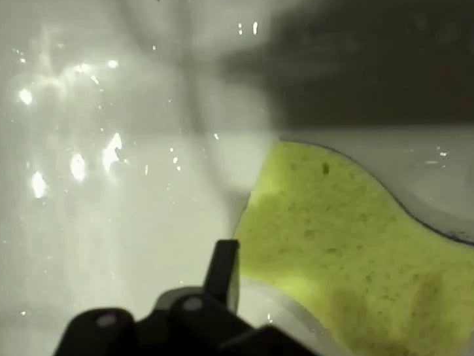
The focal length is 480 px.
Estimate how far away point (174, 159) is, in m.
0.250
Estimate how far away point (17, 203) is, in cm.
26.9
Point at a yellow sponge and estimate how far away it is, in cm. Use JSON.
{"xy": [393, 284], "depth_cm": 22.7}
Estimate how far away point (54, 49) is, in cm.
25.5
